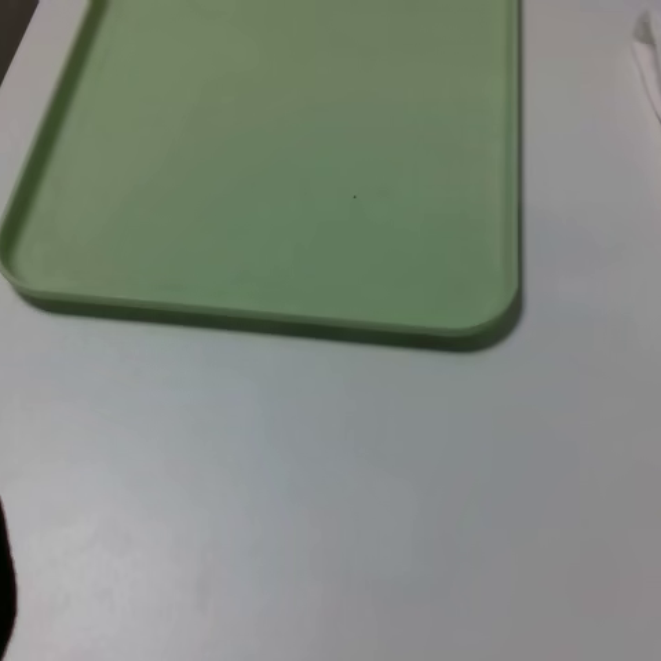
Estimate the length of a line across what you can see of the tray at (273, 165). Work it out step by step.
True size ≈ 26.8 cm
Edges: (23, 172), (520, 175)
Size in pixels = sqrt((520 - 23)^2 + (175 - 172)^2) = 497 px
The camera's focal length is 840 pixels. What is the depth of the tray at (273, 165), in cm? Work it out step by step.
Distance from the camera = focal length * true size / size in pixels = 840 * 26.8 / 497 = 45.3 cm
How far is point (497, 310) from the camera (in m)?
0.406
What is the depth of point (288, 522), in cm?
36.1
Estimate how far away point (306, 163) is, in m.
0.463
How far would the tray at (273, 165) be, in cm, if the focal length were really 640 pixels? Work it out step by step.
Distance from the camera = focal length * true size / size in pixels = 640 * 26.8 / 497 = 34.5 cm
